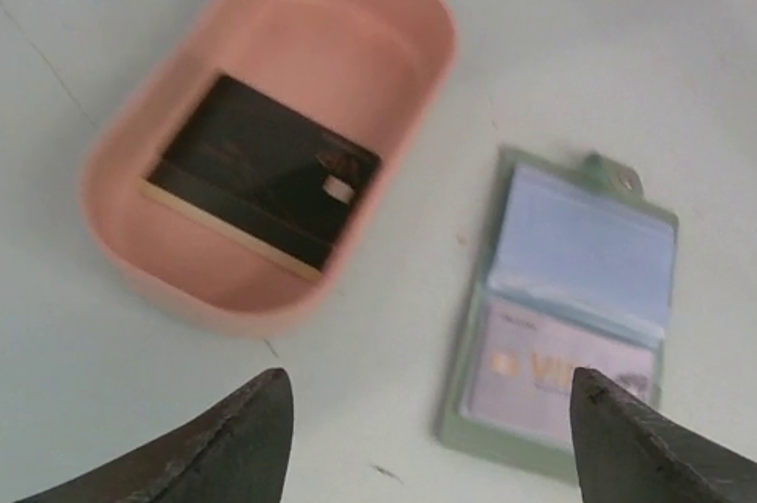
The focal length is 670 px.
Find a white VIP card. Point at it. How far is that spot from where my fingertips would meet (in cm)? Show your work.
Where the fingertips would meet: pixel (430, 384), depth ≈ 14.9 cm
White VIP card: pixel (536, 347), depth ≈ 30.7 cm
Forward = object depth - fingertip depth = 30.7 - 14.9 = 15.8 cm
Right of the fingertips ≈ 4.7 cm
Down from the fingertips ≈ 0.2 cm
Distance = sqrt(forward^2 + right^2 + down^2) = sqrt(15.8^2 + 4.7^2 + 0.2^2) = 16.5 cm
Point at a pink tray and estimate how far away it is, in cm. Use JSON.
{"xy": [326, 28], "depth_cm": 33.3}
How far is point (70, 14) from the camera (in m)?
0.301
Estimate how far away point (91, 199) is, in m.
0.245
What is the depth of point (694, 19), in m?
0.420
